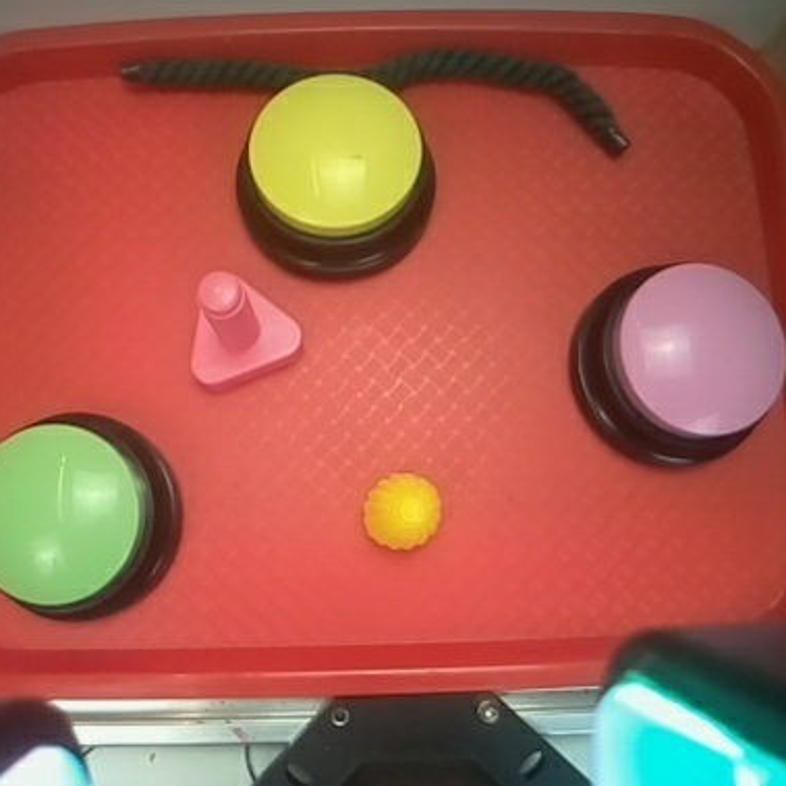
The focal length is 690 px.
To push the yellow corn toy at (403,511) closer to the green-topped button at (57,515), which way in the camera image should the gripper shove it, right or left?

left

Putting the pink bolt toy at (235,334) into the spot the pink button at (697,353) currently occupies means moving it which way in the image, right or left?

right

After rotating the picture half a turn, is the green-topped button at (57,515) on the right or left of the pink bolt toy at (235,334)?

right

